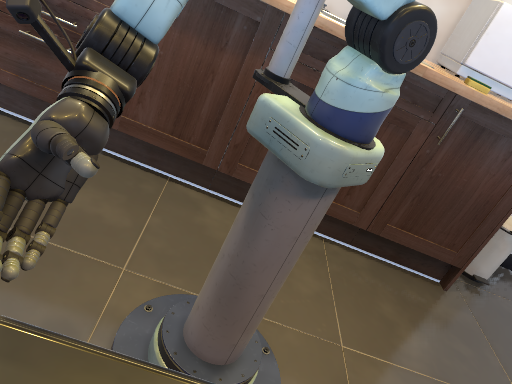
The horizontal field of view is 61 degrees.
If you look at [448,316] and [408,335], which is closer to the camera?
[408,335]

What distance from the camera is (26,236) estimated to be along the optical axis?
0.406m

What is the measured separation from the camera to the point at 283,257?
91.4 centimetres

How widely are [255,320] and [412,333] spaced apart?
103.1 centimetres

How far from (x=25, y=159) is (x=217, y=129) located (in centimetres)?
145.7

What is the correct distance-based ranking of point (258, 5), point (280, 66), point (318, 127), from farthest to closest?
point (258, 5) → point (280, 66) → point (318, 127)

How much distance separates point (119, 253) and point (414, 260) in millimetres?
1470

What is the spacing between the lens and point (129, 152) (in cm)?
197.5

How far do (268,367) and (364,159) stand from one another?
2.454ft

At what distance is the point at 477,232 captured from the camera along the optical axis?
6.647 feet

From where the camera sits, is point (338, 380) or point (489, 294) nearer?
point (338, 380)

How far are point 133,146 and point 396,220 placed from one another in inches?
49.70

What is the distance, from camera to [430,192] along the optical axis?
194.7 cm

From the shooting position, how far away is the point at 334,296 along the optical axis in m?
1.765

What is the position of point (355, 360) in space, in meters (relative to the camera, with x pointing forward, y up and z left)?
(1.500, -0.585, -0.346)

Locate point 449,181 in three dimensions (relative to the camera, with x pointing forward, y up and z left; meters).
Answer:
(1.918, 0.047, -0.860)

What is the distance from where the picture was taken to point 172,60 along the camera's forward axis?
5.640ft

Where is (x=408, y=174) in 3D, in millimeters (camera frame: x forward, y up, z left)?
(1901, 77, -672)

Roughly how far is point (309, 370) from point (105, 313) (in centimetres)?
65.4

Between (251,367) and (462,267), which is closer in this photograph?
(251,367)

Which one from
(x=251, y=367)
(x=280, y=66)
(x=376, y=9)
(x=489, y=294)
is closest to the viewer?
(x=376, y=9)

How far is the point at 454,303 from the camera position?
2.130m

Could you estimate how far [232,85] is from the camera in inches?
69.14
